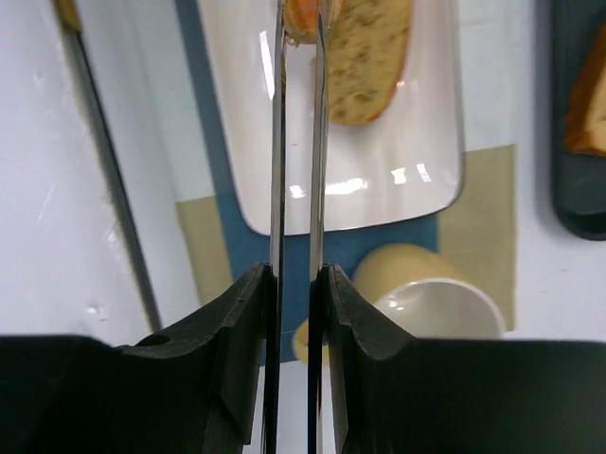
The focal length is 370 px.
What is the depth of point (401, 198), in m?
0.258
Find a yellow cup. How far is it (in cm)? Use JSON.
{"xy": [426, 303], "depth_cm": 26.2}
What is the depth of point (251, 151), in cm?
25.5
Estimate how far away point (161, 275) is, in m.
0.298
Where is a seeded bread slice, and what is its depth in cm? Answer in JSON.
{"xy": [369, 57], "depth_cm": 21.7}
